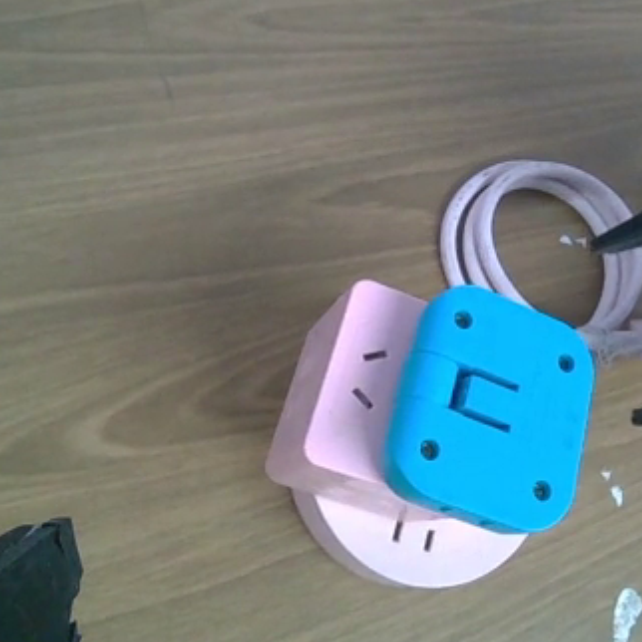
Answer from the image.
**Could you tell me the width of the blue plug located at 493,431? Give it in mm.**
58 mm

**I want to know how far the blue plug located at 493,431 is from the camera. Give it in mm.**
221 mm

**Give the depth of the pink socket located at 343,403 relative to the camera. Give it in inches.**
9.0 in

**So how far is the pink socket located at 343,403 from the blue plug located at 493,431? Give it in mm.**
44 mm

